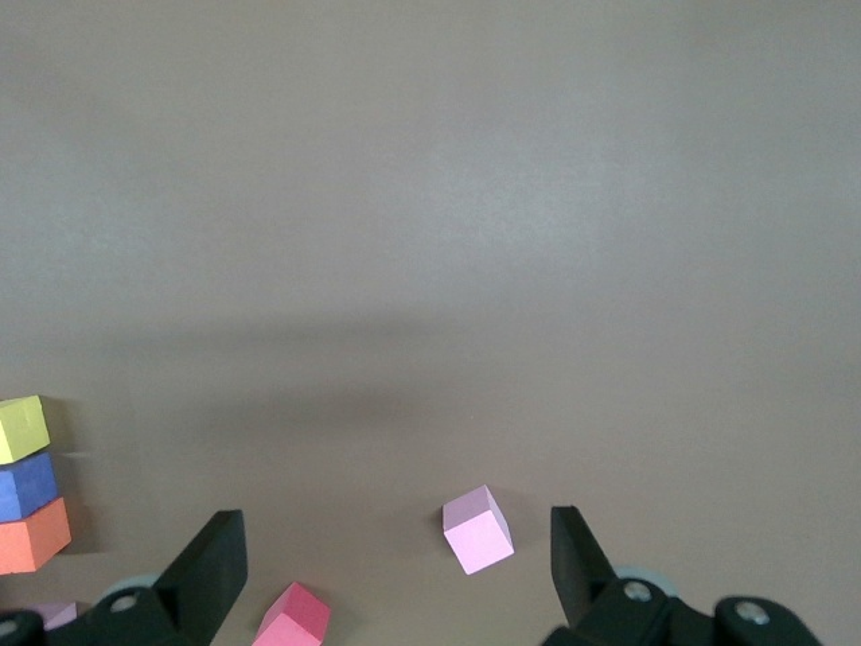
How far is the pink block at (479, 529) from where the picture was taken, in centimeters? Somewhere near 57.8 cm.
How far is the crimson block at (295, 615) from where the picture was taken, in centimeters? Somewhere near 60.5 cm.
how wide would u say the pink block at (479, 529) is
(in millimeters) Somewhere near 70 mm.
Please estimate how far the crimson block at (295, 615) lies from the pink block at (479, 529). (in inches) Roughly 9.6 in.
